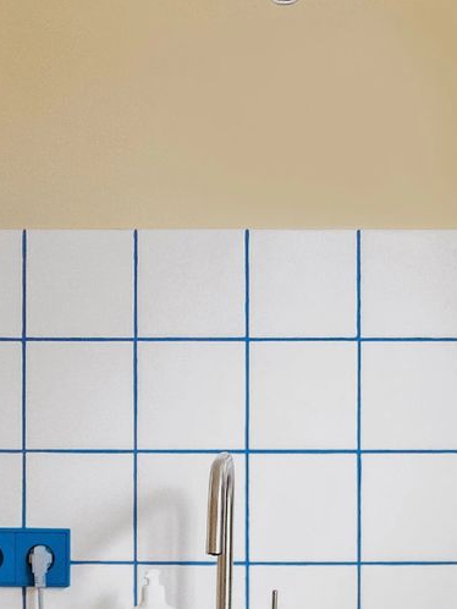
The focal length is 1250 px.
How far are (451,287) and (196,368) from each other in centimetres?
38

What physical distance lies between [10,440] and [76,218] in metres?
0.33

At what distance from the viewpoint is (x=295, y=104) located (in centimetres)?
180

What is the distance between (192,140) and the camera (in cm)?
180

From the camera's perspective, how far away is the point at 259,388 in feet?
5.84

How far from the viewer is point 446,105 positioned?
1782 mm

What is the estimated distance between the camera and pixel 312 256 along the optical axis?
70.3 inches

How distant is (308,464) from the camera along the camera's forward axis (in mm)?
1767

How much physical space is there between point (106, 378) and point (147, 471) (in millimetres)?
144

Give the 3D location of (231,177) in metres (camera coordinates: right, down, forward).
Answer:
(0.00, -0.18, 1.80)

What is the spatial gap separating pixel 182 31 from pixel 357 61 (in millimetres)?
250

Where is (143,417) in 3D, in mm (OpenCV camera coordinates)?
(-121, 161, 1785)

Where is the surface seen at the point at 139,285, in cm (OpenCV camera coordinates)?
(-13, -3, 180)

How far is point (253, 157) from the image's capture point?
5.89ft

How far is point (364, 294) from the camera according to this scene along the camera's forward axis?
1777 millimetres

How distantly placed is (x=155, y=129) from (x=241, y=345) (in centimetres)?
33

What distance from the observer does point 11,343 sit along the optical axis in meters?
1.80

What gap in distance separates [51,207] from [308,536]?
59 cm
